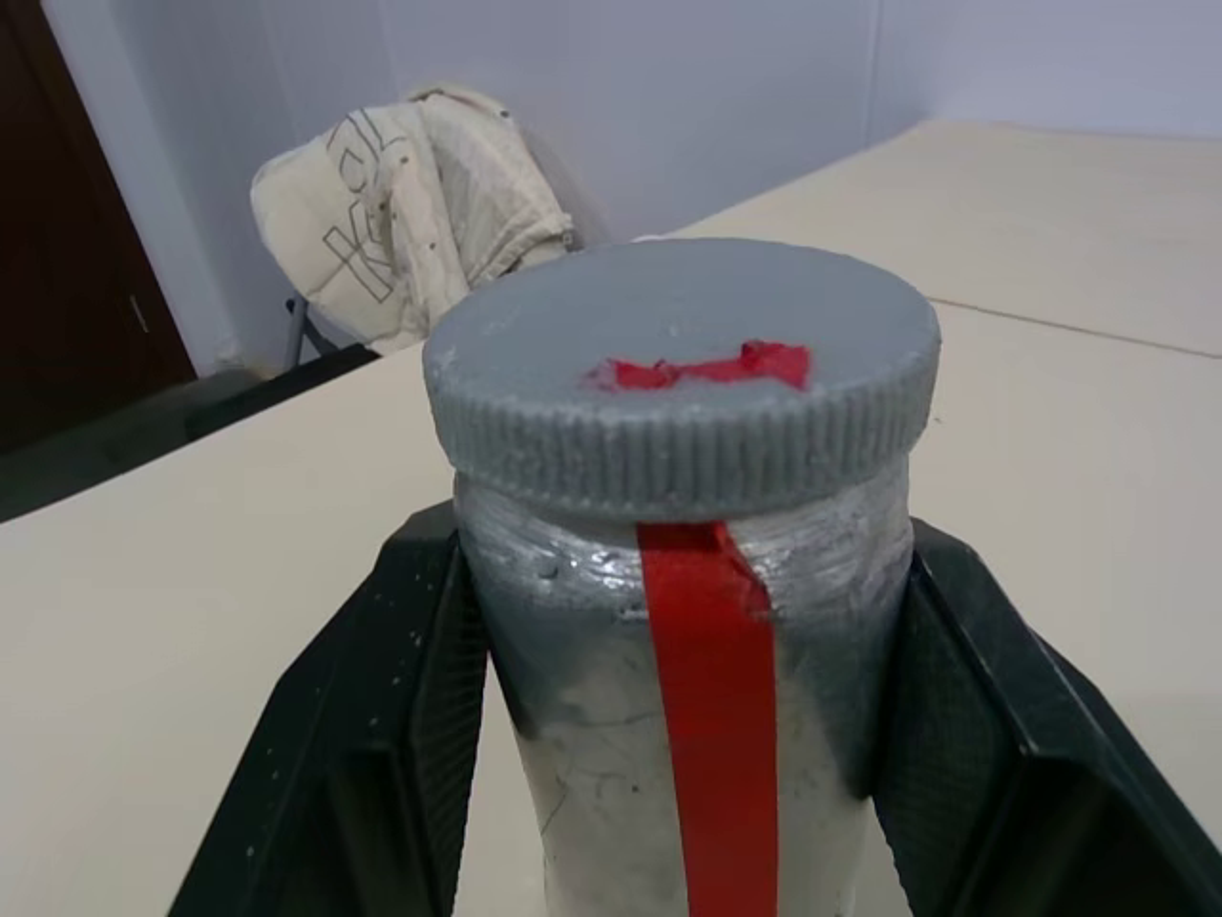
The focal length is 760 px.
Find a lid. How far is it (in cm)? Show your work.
Pixel: (684, 375)
Opposite edges: (426, 380), (932, 380)
Span in pixels = 932 - 426 = 506 px
Real span ≈ 4.2 cm
Depth = focal length × real span / span in pixels = 760 × 4.2 / 506 = 6.3 cm
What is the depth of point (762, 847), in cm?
7.2
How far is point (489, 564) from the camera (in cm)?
6.9
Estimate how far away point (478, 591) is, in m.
0.074
